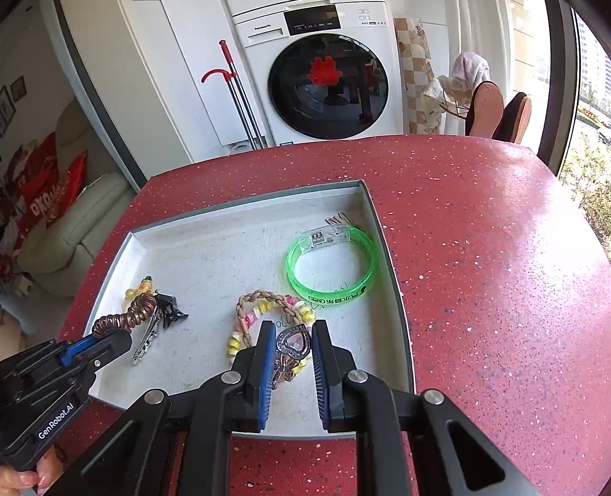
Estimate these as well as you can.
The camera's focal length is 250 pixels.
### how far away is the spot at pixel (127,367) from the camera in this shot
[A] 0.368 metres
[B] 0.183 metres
[B] 0.183 metres

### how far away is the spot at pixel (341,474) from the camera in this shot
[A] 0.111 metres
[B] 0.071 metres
[A] 0.111 metres

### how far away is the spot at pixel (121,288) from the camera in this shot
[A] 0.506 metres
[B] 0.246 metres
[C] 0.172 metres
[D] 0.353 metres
[B] 0.246 metres

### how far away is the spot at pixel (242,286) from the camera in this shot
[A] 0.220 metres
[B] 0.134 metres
[A] 0.220 metres

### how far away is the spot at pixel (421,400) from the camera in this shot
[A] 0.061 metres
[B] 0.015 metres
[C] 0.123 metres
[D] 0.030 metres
[A] 0.061 metres

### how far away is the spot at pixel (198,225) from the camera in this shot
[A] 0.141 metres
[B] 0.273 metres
[B] 0.273 metres

